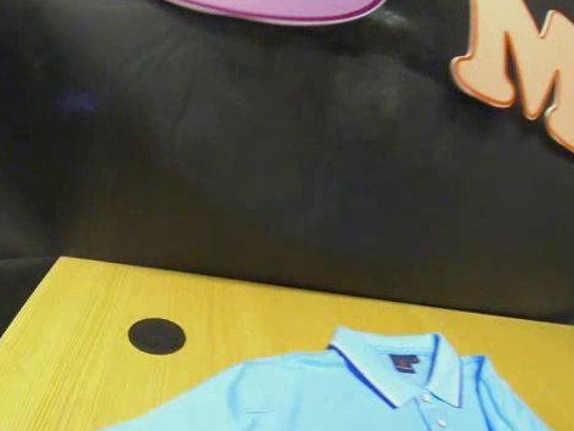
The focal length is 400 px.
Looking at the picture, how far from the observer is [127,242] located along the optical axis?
0.395m

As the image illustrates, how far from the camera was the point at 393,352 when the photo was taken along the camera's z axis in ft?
1.210

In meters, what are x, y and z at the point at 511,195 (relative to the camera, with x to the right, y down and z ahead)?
(0.310, -0.049, 0.472)

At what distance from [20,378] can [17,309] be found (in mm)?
193

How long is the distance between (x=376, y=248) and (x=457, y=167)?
15.5cm

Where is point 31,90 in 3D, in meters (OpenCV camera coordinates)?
(-0.237, -0.158, 0.311)

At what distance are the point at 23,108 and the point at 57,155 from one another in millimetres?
69

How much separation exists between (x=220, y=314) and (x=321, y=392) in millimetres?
134

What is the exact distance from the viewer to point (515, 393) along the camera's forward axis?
337 mm

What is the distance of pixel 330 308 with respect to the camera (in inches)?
17.06

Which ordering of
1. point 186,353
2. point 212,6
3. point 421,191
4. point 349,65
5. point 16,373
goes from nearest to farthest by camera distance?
point 16,373, point 186,353, point 212,6, point 349,65, point 421,191

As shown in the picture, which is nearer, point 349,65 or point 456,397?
point 456,397

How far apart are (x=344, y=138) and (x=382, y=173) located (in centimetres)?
6.2

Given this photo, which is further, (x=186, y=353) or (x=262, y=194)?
(x=262, y=194)

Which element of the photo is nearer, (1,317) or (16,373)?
(16,373)

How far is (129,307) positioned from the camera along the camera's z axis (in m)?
0.332

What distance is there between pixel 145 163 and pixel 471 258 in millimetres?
427

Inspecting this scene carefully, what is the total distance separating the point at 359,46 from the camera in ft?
1.227

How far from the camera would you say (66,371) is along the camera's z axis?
0.749 ft

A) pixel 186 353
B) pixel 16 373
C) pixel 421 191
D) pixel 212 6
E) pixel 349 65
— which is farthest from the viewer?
pixel 421 191

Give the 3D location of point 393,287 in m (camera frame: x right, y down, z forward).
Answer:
(0.140, 0.098, 0.482)

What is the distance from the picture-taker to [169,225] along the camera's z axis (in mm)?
399

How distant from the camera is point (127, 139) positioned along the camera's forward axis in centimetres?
35.8
